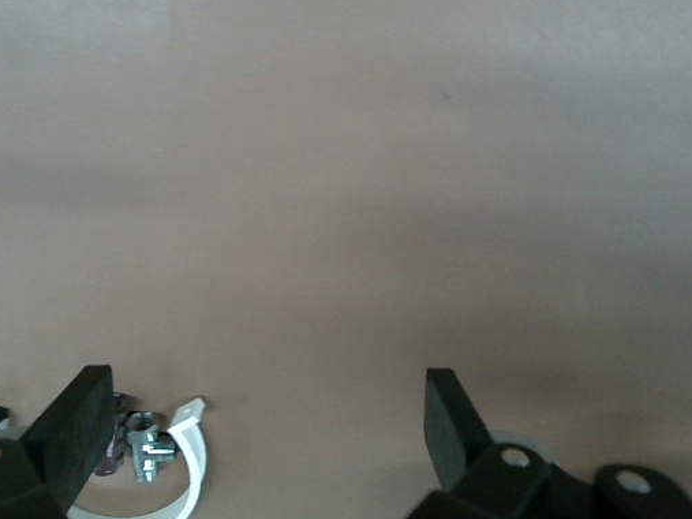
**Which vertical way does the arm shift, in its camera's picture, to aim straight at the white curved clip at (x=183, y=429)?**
Down

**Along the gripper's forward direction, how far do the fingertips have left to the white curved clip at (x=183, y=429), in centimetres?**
24.7 centimeters

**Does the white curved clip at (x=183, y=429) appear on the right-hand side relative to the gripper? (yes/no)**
No

